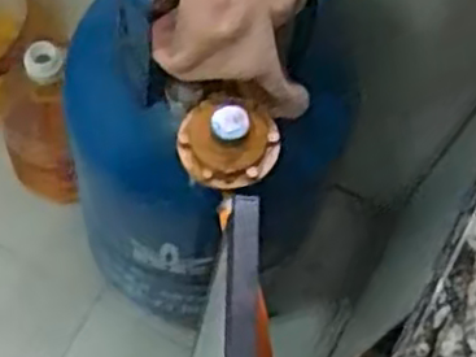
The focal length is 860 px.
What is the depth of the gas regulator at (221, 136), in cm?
70.6
